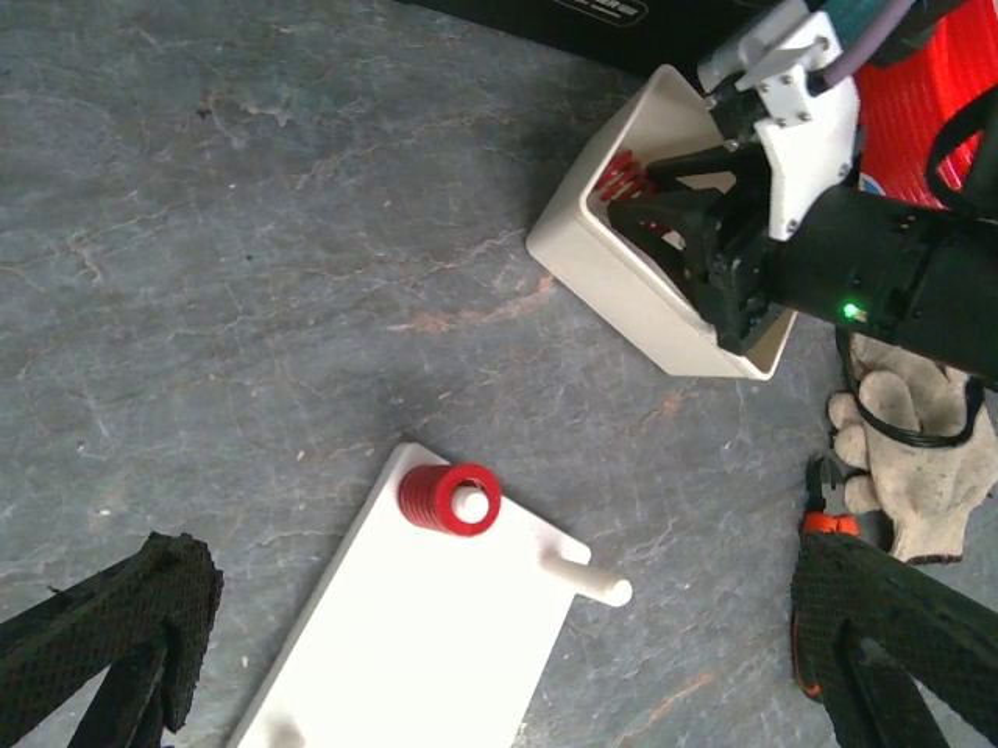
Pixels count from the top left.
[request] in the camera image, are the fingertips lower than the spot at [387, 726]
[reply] no
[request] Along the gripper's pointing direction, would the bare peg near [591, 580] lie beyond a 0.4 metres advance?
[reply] no
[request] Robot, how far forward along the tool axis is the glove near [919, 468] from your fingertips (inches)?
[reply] approx. 11.4 inches
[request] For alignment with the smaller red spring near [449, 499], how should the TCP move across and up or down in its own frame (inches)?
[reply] 1.0 inches to the left; 3.1 inches down
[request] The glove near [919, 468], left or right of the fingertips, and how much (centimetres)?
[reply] 28.7 centimetres to the right
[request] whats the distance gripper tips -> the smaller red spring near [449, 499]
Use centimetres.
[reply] approx. 15.6 centimetres
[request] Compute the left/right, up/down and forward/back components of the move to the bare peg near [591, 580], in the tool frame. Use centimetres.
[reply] 3.7 centimetres to the right; 13.8 centimetres down; 14.8 centimetres forward
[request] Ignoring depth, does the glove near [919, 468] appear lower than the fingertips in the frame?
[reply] no
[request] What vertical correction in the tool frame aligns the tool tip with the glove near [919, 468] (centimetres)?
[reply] 16.8 centimetres down
